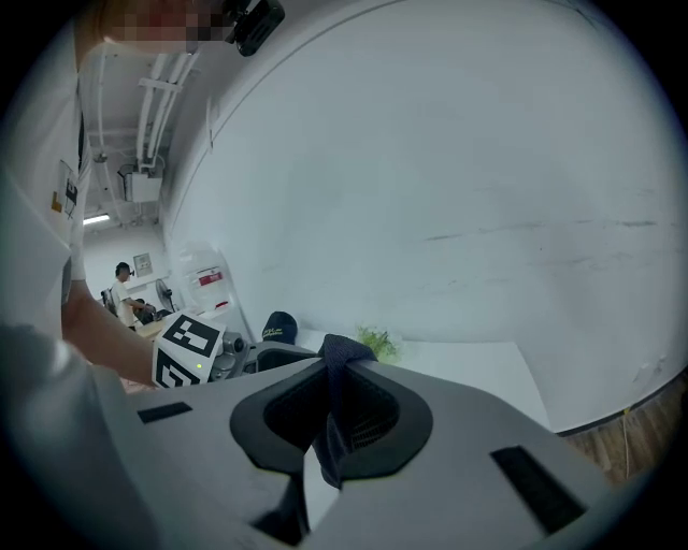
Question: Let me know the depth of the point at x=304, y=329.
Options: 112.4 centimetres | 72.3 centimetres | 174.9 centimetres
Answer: 72.3 centimetres

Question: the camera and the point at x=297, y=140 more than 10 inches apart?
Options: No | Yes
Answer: Yes

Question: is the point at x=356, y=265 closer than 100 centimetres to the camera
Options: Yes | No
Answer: Yes

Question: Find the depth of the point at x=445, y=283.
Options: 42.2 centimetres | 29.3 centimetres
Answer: 42.2 centimetres

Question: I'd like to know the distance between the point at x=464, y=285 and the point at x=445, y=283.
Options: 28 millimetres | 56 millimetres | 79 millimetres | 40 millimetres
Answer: 56 millimetres

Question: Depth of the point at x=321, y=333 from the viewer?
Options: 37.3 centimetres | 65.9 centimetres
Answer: 65.9 centimetres

